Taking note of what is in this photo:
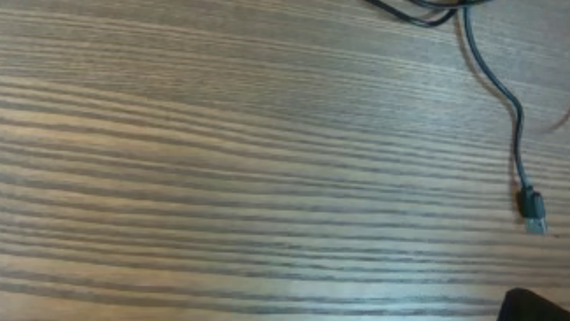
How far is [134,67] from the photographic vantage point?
0.28 meters

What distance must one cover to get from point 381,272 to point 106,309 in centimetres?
17.2

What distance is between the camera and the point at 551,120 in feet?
1.30

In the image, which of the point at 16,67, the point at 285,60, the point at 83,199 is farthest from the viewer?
the point at 285,60

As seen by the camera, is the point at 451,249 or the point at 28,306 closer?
the point at 28,306

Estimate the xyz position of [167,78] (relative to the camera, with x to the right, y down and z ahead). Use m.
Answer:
(-0.061, -0.043, 0.288)

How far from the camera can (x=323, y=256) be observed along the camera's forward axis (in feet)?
1.17

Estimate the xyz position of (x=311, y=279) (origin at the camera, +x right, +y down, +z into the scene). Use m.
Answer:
(0.015, 0.072, 0.357)

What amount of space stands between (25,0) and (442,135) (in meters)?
0.25

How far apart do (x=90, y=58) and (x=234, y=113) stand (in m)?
0.08

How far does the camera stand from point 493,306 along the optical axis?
423 millimetres

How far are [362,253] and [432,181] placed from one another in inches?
2.51

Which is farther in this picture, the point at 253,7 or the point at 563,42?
the point at 563,42

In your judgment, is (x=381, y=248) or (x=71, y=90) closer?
(x=71, y=90)

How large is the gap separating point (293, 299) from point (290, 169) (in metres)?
0.08

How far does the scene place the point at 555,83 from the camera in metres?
0.39

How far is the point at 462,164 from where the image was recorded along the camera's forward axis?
378 mm

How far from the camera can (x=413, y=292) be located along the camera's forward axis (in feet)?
1.28

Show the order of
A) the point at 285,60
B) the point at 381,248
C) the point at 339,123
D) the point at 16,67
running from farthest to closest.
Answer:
the point at 381,248 → the point at 339,123 → the point at 285,60 → the point at 16,67

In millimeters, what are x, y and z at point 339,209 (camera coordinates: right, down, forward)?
(32, 29, 351)

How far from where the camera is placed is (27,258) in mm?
286

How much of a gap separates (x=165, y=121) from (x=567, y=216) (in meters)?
0.30

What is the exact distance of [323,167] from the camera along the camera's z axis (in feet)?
1.11
